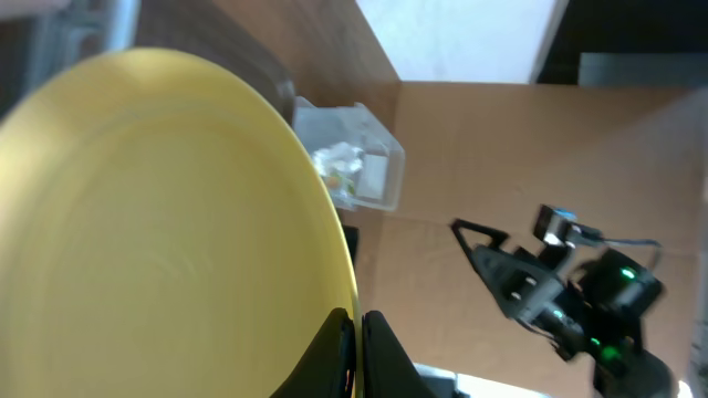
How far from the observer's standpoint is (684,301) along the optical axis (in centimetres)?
84.0

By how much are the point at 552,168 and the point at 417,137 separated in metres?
0.372

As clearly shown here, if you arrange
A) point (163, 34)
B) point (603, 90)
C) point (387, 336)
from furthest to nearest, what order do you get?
point (603, 90), point (163, 34), point (387, 336)

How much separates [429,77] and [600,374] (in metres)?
0.839

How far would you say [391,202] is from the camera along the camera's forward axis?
29.69 inches

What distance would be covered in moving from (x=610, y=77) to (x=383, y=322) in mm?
1116

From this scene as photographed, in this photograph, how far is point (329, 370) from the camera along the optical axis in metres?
0.062

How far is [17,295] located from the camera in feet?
0.406

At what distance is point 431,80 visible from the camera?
1.048 meters

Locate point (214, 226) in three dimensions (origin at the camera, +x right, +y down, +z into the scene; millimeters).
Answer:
(-55, 10, 138)

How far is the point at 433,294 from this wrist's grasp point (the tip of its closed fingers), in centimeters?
98.6

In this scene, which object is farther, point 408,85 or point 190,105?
point 408,85

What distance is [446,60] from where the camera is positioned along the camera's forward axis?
0.901 meters

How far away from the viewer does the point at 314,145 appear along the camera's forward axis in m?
0.568

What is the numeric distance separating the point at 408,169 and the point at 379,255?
0.271m

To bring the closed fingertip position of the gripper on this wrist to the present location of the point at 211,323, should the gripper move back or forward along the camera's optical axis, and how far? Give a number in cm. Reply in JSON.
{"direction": "forward", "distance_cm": 4.0}

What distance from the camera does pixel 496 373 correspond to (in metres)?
0.967

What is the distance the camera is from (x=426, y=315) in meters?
1.030

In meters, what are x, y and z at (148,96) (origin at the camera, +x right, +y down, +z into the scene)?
(-0.080, -0.040, 0.138)

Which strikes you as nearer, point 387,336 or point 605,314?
point 387,336

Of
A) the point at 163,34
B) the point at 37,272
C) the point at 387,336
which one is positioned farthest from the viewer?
the point at 163,34

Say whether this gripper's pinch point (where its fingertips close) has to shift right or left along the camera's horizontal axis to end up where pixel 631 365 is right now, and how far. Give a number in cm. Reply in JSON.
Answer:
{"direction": "right", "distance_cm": 29.4}

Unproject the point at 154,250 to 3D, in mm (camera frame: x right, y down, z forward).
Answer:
(-77, 19, 135)

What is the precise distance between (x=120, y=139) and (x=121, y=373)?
3.42 inches

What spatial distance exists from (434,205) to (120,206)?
0.954 m

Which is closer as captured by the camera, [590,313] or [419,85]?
[590,313]

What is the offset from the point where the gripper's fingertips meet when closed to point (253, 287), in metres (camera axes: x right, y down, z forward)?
(-0.037, -0.001, 0.038)
